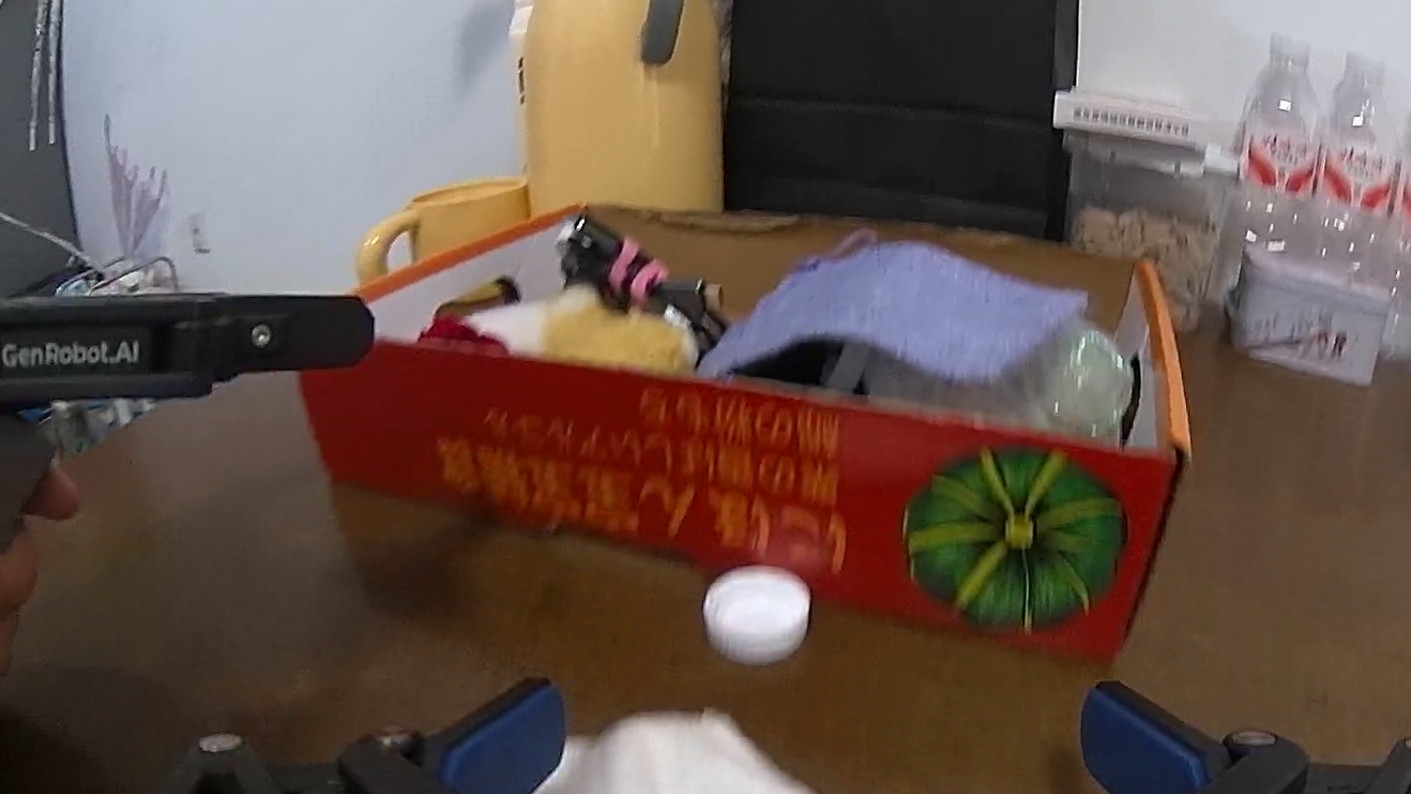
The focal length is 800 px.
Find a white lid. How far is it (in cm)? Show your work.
Location: (756, 608)
Opposite edges: (704, 615), (808, 615)
Apparent size = 808 - 704 = 104 px
True size: about 3.0 cm
Depth = focal length * true size / apparent size = 800 * 3.0 / 104 = 23.1 cm
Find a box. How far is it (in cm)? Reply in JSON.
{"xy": [815, 482], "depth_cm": 21.8}
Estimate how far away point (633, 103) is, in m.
0.451
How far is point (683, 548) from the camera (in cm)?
24.8
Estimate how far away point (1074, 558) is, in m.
0.203
